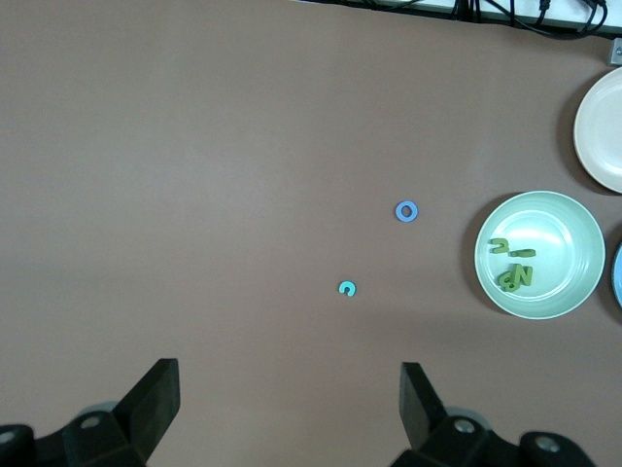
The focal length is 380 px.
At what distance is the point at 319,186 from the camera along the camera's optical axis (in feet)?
1.981

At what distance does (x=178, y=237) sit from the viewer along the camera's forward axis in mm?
612

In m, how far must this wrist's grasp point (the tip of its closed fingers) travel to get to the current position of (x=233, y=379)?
0.501

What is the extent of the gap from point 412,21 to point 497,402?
0.625 meters

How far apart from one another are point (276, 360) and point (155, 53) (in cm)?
53.3

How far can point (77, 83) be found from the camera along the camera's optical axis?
1.988 ft

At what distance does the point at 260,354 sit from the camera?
0.616m

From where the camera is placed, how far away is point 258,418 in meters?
0.620

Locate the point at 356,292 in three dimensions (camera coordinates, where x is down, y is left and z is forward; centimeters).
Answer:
(8.8, -6.8, 60.8)

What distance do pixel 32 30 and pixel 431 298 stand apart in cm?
77.4

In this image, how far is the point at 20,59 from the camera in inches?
23.90

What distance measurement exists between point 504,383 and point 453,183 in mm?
335

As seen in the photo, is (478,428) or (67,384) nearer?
(478,428)

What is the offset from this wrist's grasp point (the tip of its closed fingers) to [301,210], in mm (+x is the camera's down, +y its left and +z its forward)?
(-106, 9, 442)

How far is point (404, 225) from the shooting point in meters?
0.602

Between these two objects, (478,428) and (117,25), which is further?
(117,25)

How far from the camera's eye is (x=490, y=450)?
99mm

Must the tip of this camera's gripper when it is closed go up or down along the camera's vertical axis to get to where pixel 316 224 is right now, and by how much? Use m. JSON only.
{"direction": "up", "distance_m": 0.084}

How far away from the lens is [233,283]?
2.011 feet

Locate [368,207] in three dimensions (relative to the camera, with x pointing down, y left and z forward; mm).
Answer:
(-48, -87, 603)

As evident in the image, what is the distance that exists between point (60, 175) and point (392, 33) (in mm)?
583

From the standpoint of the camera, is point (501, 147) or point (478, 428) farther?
point (501, 147)

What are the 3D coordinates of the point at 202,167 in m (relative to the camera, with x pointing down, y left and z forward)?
(-0.113, 0.180, 0.607)

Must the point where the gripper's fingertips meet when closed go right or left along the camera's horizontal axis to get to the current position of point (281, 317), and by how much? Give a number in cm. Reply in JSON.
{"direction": "left", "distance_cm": 4.3}

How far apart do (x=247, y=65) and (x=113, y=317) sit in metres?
0.466
